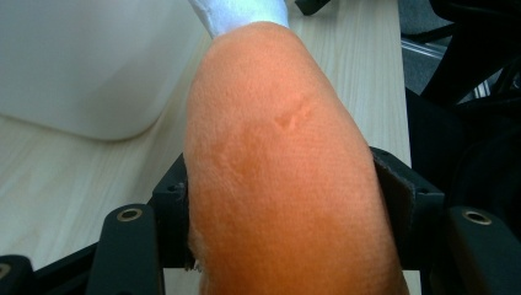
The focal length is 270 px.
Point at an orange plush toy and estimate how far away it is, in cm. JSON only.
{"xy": [291, 236], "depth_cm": 6.2}
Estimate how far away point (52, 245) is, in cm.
14.9
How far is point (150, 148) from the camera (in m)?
0.183
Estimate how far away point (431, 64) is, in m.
1.264
